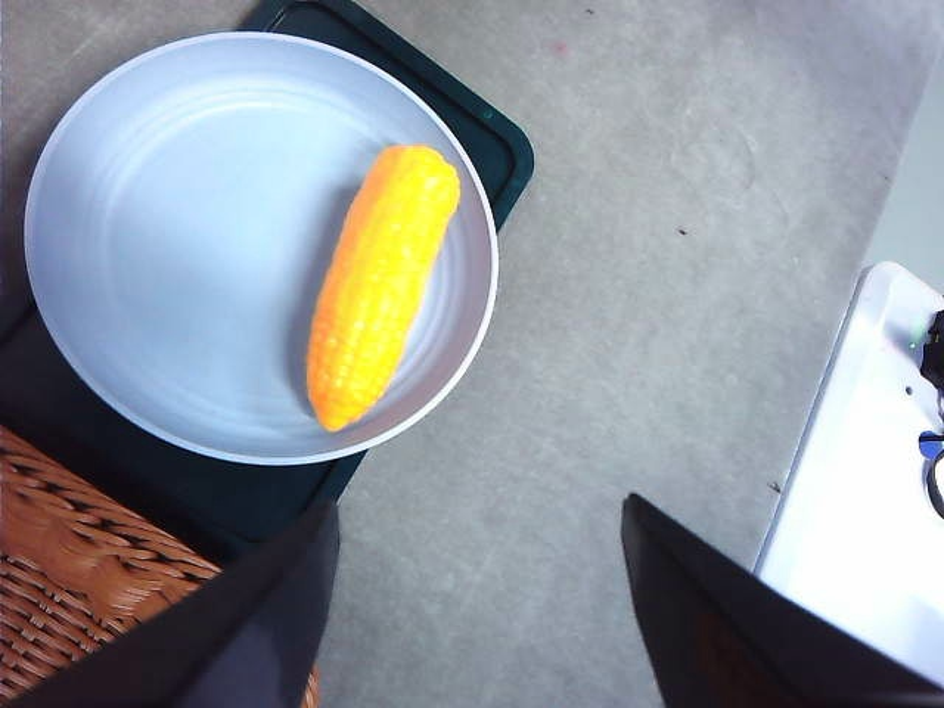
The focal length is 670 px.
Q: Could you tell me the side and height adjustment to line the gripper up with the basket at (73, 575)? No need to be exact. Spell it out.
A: left sixteen centimetres, down ten centimetres
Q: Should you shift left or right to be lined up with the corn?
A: left
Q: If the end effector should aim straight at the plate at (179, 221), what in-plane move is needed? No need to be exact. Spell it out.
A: left fourteen centimetres, up two centimetres
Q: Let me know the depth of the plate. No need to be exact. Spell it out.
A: thirty-two centimetres
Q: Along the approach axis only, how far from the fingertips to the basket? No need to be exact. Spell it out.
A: eleven centimetres
